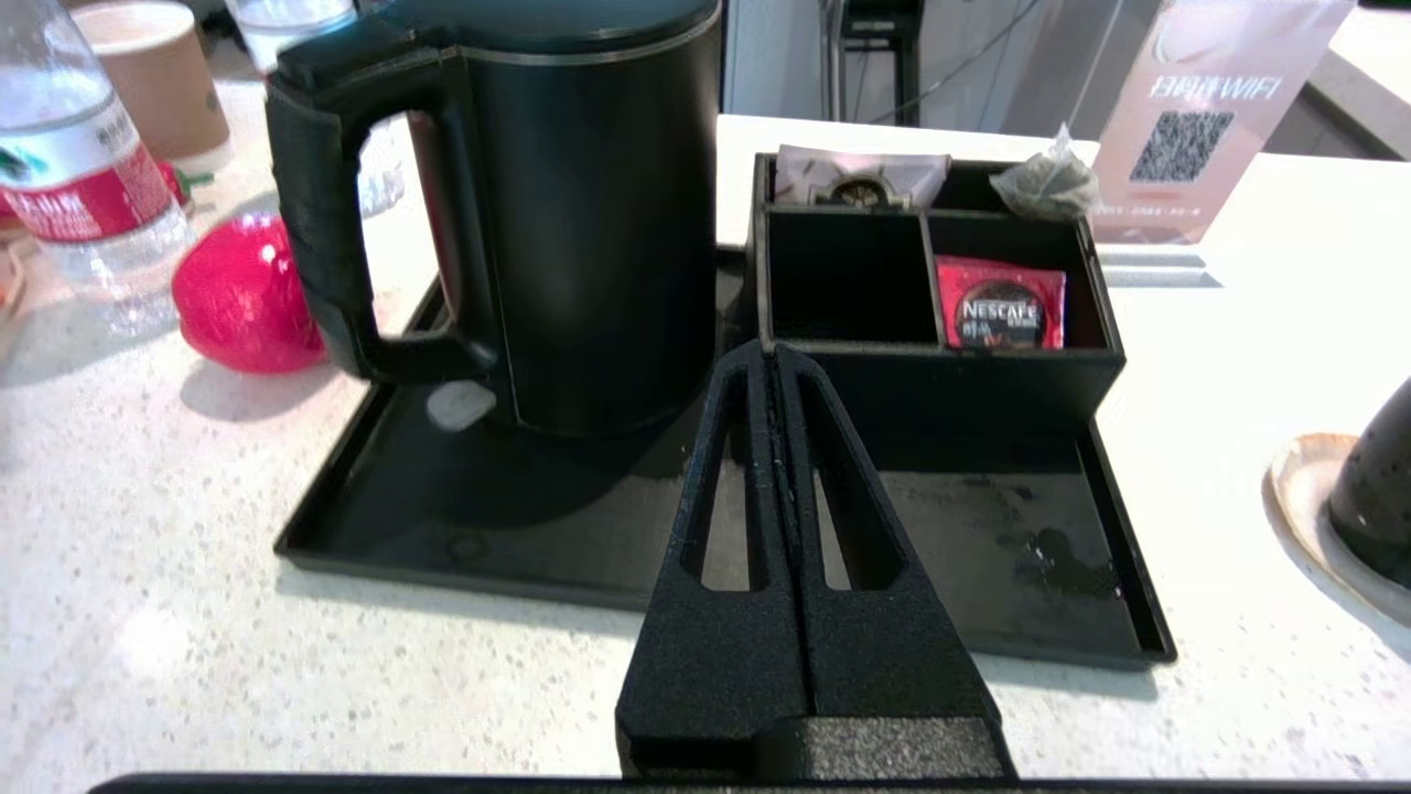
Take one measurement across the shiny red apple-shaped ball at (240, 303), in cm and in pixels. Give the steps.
Physical size: about 7.0 cm
Edge pixels: (217, 227), (262, 371)
Size in pixels = sqrt((262 - 217)^2 + (371 - 227)^2) = 151 px
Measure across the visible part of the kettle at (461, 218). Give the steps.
Physical size: about 15.9 cm
Edge pixels: (283, 218), (713, 218)
Size in pixels = 713 - 283 = 430 px
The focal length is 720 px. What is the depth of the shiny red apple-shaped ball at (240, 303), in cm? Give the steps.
Depth = focal length * physical size / size in pixels = 720 * 7.0 / 151 = 33.4 cm
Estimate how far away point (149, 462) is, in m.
0.333
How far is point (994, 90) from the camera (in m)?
1.598
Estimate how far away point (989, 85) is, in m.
1.592
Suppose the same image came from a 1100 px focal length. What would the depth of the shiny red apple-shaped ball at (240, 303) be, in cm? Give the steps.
Depth = focal length * physical size / size in pixels = 1100 * 7.0 / 151 = 51.0 cm
